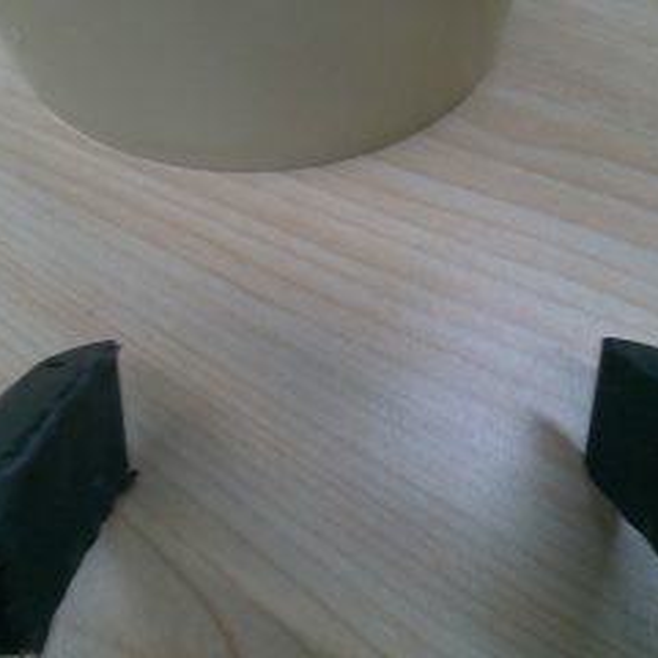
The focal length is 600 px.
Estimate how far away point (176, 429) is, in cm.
10.5
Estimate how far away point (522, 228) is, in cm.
12.7
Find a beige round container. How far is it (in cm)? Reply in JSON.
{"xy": [206, 83], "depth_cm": 11.4}
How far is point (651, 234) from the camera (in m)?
0.127
